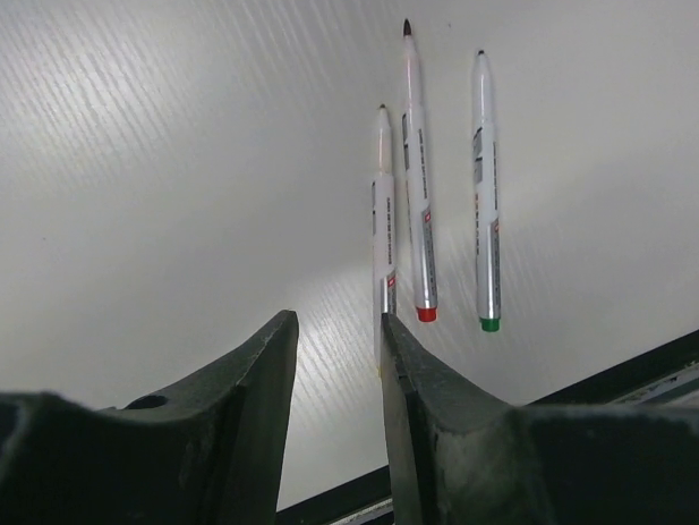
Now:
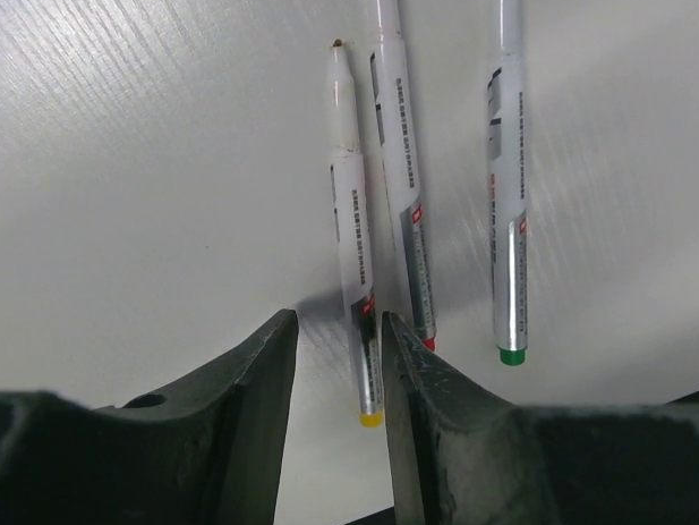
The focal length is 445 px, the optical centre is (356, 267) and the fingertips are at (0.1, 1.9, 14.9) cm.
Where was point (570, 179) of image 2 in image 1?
[526, 200]
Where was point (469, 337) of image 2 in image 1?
[460, 310]
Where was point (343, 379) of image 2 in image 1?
[366, 340]
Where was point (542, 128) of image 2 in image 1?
[507, 166]
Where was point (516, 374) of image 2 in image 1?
[493, 338]
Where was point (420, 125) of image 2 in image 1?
[431, 160]
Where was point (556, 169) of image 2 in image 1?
[517, 193]
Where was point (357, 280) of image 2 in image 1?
[386, 261]
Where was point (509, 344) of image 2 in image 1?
[488, 314]
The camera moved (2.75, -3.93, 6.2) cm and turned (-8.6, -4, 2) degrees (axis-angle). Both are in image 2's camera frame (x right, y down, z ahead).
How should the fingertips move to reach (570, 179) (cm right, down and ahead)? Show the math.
Same point in image 1: (526, 200)
Lens distortion: small
Corrected for the turn = (526, 200) rotated by (8.6, 4, -2) degrees = (566, 119)
Shift in y = 119 - 179 = -60 px
Pixels from centre = 119 - 267 = -148 px
Depth = (focal length * move down - pixels from centre * move ahead) / shift = (445 * (-3.93) - (-148) * 6.2) / (-60) = (-1748.85 - (-917.6)) / (-60) = -831.25 / (-60) = 13.9 cm
Right of the camera = (x - centre x) * depth / focal length = (570 - 356) * 13.9 / 445 = 6.7 cm
Down from the camera = (y - centre y) * depth / focal length = (179 - 267) * 13.9 / 445 = -2.7 cm
Offset = (right, down, depth) - fingertips = (6.7, -2.7, 13.9) - (0.1, 1.9, 14.9) = (6.6, -4.6, -1.0) cm
Between the fingers? no
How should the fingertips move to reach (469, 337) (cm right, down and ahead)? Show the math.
Same point in image 1: (460, 310)
Lens distortion: small
Corrected for the turn = (460, 310) rotated by (8.6, 4, -2) degrees = (493, 239)
Shift in y = 239 - 337 = -98 px
Pixels from centre = 239 - 267 = -28 px
Depth = (focal length * move down - pixels from centre * move ahead) / shift = (445 * (-3.93) - (-28) * 6.2) / (-98) = (-1748.85 - (-173.6)) / (-98) = -1575.25 / (-98) = 16.1 cm
Right of the camera = (x - centre x) * depth / focal length = (469 - 356) * 16.1 / 445 = 4.1 cm
Down from the camera = (y - centre y) * depth / focal length = (337 - 267) * 16.1 / 445 = 2.5 cm
Offset = (right, down, depth) - fingertips = (4.1, 2.5, 16.1) - (0.1, 1.9, 14.9) = (4.0, 0.6, 1.2) cm
Between the fingers? maybe
